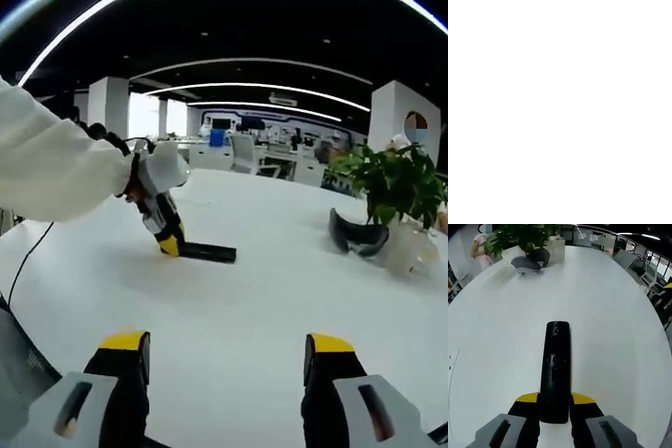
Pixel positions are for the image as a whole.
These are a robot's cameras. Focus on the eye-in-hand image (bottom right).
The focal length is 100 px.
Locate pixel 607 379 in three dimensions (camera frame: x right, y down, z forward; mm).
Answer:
(75, 66, 130)

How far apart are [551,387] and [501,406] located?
0.097 meters

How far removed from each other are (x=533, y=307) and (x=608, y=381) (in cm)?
20.2

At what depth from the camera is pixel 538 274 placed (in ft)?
0.990

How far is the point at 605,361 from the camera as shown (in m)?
0.145

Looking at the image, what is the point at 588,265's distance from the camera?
0.360 metres

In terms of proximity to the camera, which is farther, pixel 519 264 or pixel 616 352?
pixel 519 264

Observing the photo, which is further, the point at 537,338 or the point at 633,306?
the point at 633,306

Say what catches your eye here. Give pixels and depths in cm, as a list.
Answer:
- black remote control (555, 368): 11.7 cm
- round white table (617, 340): 16.4 cm

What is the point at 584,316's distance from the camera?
7.57 inches

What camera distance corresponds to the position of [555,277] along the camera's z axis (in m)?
0.279

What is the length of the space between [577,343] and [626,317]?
5.85 inches

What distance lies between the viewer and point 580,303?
212mm

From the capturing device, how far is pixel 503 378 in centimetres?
13.0

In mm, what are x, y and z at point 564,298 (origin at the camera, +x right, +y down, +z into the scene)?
(10, -87, 220)

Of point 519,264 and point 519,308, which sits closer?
point 519,308

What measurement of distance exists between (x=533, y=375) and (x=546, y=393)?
43 mm

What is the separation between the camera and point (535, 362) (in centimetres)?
14.6
